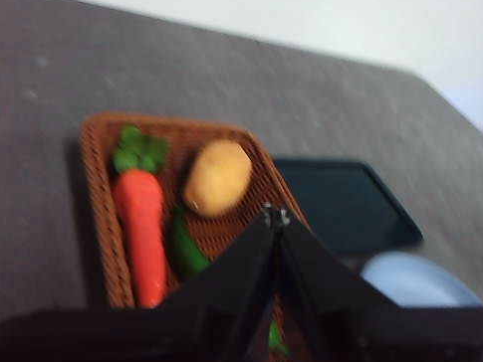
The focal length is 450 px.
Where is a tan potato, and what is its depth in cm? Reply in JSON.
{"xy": [217, 177], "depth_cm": 43.1}
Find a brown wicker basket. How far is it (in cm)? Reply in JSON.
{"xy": [96, 190], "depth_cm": 36.3}
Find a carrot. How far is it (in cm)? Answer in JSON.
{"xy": [140, 228], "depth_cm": 37.8}
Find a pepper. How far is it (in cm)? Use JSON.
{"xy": [185, 245], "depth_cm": 39.1}
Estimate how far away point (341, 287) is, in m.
0.085
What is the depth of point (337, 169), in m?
0.659
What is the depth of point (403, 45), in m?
1.141
